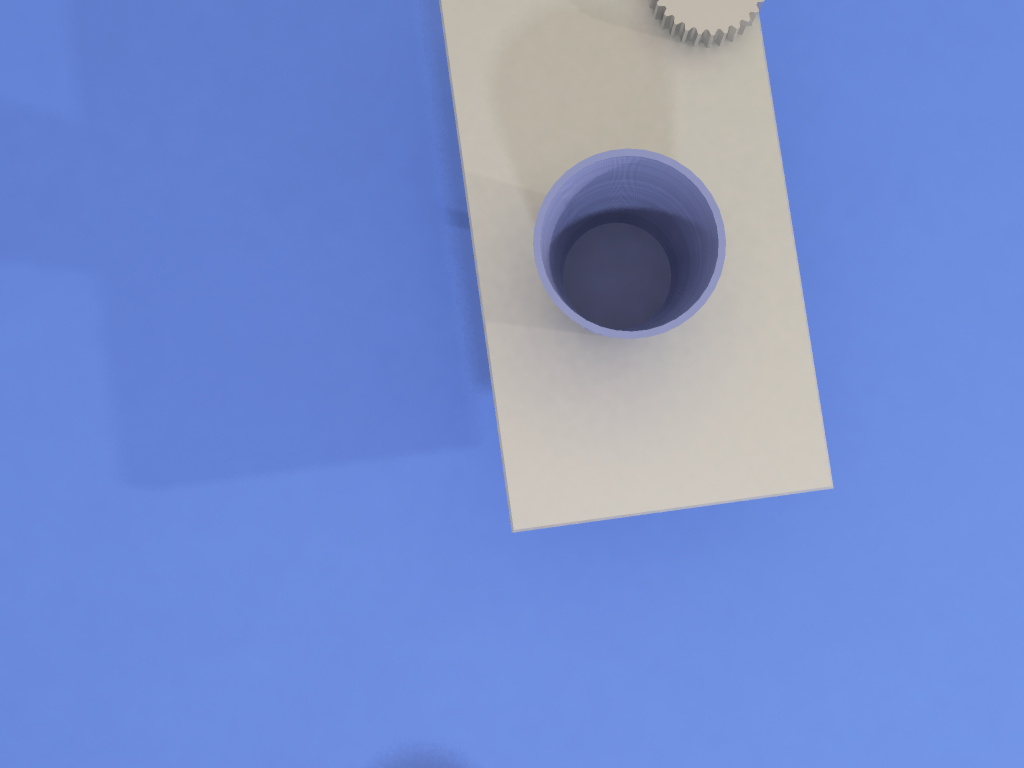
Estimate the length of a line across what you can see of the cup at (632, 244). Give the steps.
True size ≈ 7.7 cm
Edge pixels: (533, 244), (725, 244)
Size in pixels = 725 - 533 = 192 px
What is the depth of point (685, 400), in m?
0.77
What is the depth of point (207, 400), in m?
0.86
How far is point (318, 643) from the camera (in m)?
0.85
